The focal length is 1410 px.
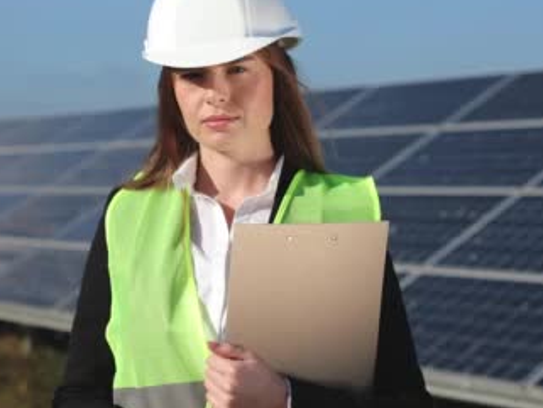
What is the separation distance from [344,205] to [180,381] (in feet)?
1.60

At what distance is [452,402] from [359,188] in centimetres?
732

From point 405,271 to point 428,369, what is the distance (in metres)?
1.52

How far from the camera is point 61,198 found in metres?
14.5

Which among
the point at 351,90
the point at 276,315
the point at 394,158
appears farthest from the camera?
the point at 351,90

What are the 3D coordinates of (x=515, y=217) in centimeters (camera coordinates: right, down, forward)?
(174, 10, 1023)

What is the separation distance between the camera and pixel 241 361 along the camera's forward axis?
243cm

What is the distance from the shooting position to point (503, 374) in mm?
8236

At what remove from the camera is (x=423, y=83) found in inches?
570

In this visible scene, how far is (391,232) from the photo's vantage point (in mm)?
10706

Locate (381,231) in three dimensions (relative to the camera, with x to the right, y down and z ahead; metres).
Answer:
(0.19, 0.05, 2.50)

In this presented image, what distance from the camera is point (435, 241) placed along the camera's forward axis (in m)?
10.3

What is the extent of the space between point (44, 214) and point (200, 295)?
38.5 feet

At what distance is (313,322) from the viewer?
2.51 m

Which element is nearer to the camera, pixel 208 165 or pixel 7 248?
pixel 208 165

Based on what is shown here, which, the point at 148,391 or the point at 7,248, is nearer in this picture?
the point at 148,391

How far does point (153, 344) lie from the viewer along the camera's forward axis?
272 cm

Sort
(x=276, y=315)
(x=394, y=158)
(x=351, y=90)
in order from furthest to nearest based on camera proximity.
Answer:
(x=351, y=90), (x=394, y=158), (x=276, y=315)

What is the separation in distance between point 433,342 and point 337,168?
12.9ft

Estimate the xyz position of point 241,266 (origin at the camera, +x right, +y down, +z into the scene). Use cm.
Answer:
(-5, 11, 245)

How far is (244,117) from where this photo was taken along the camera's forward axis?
2.77m

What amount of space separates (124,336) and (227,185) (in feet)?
1.22

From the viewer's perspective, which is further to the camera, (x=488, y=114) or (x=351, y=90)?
(x=351, y=90)
